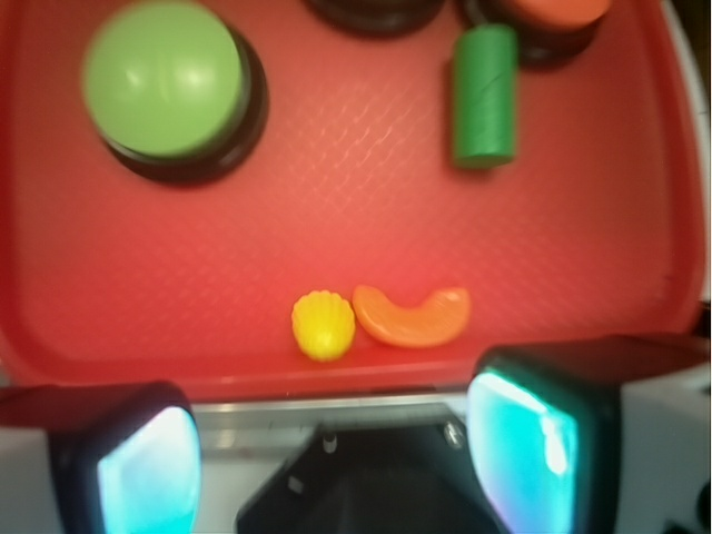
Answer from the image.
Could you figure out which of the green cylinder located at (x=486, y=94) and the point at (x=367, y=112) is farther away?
The more distant is the point at (x=367, y=112).
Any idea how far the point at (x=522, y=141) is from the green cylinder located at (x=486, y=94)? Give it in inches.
About 1.8 inches, straight-line.
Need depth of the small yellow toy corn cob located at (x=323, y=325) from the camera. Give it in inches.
6.4 inches from the camera.
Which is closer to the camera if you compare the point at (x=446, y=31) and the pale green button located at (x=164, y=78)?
Closer: the pale green button located at (x=164, y=78)
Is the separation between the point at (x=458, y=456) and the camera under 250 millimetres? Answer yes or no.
yes
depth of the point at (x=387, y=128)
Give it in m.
The depth is 0.191 metres.
